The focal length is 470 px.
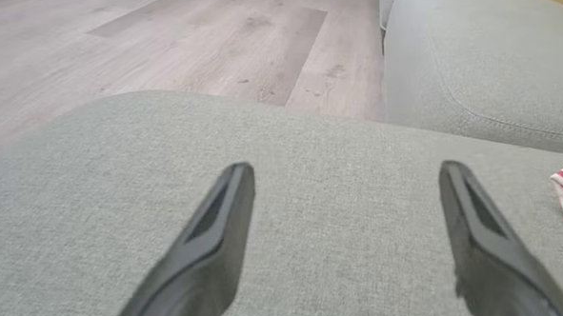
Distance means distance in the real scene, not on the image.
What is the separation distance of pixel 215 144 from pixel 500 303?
0.294m

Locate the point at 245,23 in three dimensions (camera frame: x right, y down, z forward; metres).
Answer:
(-0.145, -0.551, 1.920)

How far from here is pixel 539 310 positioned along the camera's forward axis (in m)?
0.065

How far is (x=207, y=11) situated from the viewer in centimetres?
200.3

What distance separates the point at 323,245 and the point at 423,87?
20.26 inches

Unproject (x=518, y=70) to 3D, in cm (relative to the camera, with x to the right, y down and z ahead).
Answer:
(34.2, -12.6, 63.2)

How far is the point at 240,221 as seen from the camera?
0.305ft

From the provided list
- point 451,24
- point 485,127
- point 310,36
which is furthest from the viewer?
point 310,36

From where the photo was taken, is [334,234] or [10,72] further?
[10,72]

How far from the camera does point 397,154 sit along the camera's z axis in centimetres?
35.9

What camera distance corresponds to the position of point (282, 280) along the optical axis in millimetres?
231

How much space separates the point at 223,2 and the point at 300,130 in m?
1.943

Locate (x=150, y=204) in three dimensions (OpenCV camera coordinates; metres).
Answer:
(-0.075, 0.027, 0.284)

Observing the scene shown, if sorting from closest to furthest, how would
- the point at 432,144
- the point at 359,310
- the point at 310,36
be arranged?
1. the point at 359,310
2. the point at 432,144
3. the point at 310,36

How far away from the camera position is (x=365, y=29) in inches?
82.03

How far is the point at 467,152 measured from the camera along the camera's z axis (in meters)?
0.378

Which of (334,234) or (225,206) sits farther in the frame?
(334,234)

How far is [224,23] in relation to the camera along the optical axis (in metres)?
1.886

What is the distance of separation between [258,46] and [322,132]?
4.450ft

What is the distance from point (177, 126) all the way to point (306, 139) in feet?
0.331

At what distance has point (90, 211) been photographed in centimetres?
27.6

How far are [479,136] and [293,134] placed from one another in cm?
29.2

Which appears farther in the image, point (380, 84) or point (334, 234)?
point (380, 84)
